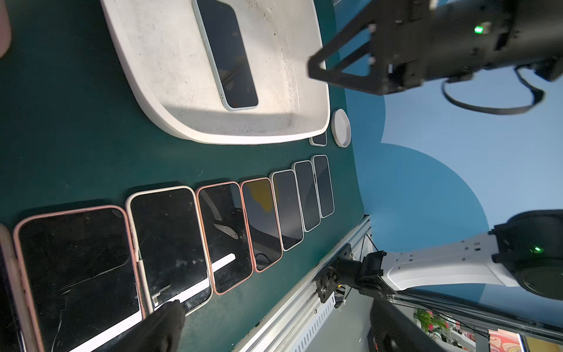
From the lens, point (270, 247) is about 36.4 cm away.
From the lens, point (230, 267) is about 29.9 cm away.
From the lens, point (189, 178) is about 26.8 cm away.
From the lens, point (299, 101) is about 43.3 cm away.
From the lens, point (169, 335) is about 8.6 cm away.
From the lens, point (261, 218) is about 35.1 cm away.
